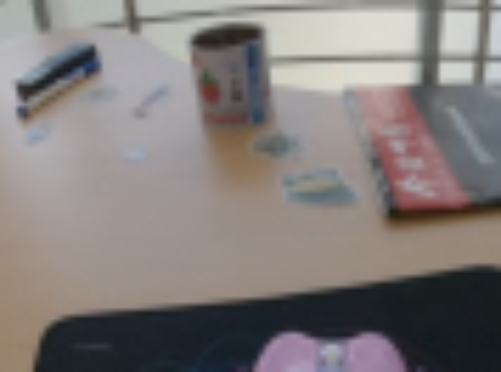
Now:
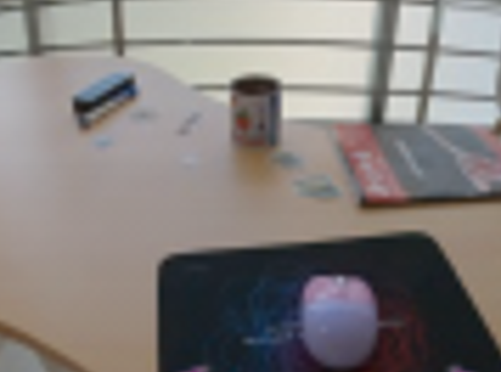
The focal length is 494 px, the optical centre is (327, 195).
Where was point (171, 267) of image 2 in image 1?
[56, 344]
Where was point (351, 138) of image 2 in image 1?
[382, 106]
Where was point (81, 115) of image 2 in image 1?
[23, 102]
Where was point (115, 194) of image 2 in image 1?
[26, 212]
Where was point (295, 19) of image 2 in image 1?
out of view
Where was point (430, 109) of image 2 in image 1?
[488, 74]
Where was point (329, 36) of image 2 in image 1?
out of view
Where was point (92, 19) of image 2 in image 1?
out of view
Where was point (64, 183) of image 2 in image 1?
out of view
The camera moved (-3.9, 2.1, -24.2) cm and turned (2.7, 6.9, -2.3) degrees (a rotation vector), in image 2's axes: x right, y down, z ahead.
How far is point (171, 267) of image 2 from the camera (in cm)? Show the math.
Match in image 1: (56, 344)
Lens distortion: too large to triangulate
Depth: about 48.0 cm
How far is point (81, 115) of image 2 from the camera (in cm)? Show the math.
Match in image 1: (23, 102)
Lens distortion: too large to triangulate
Depth: about 72.0 cm
